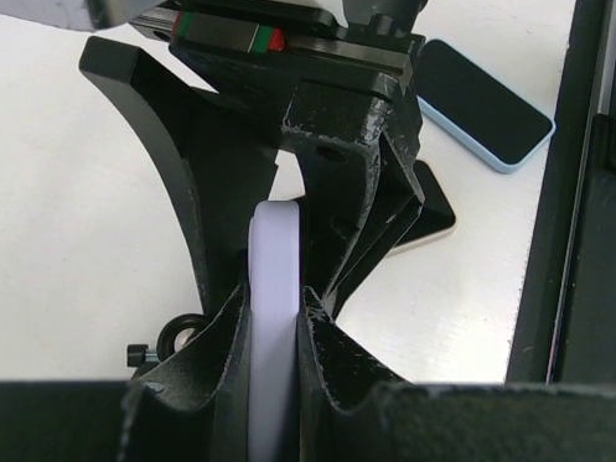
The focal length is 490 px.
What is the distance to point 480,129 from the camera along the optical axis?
1.477ft

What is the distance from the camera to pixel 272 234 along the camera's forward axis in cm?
12.4

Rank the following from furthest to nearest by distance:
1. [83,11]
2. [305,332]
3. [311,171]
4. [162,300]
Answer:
1. [162,300]
2. [311,171]
3. [305,332]
4. [83,11]

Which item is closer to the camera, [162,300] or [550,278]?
[162,300]

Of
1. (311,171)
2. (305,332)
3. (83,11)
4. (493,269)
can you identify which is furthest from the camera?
(493,269)

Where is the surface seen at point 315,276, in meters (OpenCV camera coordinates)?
(0.002, 0.015, 0.162)

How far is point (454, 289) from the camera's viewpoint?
399 mm

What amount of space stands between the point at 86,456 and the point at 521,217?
0.445 metres

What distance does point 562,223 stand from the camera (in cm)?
43.2

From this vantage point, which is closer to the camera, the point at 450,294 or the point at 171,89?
the point at 171,89

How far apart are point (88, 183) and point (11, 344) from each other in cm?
14.6

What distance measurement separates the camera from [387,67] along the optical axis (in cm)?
10.9

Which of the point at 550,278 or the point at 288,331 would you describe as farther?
the point at 550,278

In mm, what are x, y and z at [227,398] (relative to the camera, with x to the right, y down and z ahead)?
(-12, 24, 70)

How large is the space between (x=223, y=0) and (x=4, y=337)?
0.352 metres

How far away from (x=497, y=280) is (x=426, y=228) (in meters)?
0.071

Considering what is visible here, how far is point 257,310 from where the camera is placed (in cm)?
11.6

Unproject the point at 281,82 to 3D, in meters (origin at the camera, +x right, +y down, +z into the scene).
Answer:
(-0.007, -0.037, 0.123)

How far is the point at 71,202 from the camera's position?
40.9cm

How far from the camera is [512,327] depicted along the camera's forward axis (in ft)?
1.278

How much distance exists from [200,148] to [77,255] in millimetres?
283

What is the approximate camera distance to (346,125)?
10.9 cm

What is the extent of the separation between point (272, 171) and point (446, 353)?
23.8cm
